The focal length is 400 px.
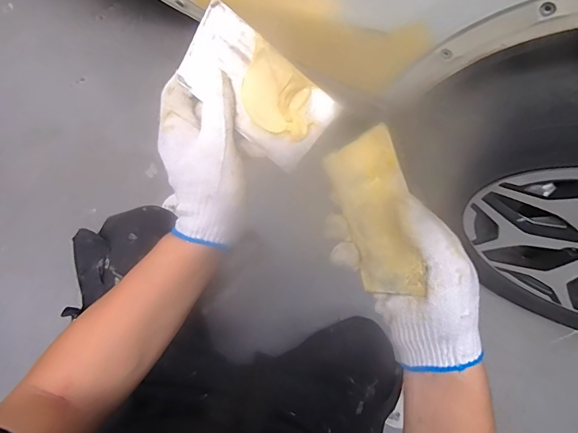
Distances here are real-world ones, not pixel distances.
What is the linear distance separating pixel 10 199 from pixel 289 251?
713 millimetres

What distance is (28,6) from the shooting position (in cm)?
116.9

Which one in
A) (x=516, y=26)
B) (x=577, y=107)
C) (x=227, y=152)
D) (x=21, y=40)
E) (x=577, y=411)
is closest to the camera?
(x=227, y=152)

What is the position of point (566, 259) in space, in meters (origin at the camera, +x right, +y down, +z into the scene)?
(0.504, 0.078, 0.741)

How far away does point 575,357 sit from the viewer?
95.4cm

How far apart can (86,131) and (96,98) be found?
96 mm

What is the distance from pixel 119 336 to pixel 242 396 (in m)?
0.27

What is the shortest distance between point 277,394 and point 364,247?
37.1 centimetres

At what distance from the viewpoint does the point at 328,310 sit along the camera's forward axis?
0.97 metres

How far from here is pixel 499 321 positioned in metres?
0.99

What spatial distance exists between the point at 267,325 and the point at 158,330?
632mm

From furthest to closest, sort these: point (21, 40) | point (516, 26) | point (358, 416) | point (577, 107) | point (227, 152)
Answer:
1. point (21, 40)
2. point (358, 416)
3. point (577, 107)
4. point (516, 26)
5. point (227, 152)

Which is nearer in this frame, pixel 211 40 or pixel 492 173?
pixel 211 40

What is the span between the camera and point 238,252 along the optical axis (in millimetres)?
959

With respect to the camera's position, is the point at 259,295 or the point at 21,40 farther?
the point at 21,40

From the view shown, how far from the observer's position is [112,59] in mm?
1110

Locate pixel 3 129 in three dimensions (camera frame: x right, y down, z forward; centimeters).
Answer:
(-74.9, -23.0, 105.4)

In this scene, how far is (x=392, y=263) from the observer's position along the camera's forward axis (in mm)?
339

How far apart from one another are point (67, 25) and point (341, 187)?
3.798 ft

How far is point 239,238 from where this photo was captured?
3.123ft

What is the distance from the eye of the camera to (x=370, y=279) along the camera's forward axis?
36.2 cm

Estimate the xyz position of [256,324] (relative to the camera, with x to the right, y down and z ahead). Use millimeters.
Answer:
(-79, 262, 978)

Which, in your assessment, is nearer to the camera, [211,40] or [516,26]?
[211,40]
